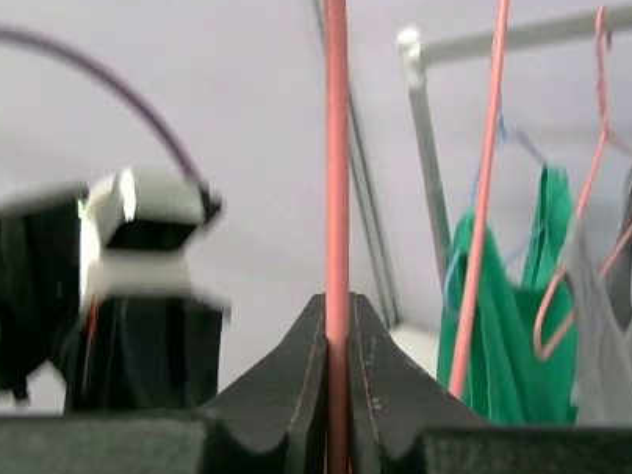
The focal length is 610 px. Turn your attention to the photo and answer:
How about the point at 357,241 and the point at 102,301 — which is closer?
the point at 102,301

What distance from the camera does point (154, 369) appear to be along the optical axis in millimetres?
289

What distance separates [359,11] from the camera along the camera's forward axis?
3.268 feet

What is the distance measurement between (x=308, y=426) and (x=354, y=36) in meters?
1.017

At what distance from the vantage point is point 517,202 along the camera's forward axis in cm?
87.1

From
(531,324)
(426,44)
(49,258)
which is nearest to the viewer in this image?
(49,258)

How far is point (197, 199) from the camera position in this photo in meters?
0.307

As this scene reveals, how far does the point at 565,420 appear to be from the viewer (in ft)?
1.939

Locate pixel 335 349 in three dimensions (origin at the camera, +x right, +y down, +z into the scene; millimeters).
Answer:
(4, 21, 111)

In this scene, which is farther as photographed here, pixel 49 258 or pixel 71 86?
pixel 71 86

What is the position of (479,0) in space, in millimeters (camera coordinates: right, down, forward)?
(219, -317, 808)

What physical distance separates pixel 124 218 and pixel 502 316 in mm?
349

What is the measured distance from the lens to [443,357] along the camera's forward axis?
0.547 meters

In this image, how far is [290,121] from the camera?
1.033 metres

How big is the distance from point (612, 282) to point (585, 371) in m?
0.156

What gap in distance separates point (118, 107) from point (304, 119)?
0.335m

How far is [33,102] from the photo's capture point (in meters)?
0.752
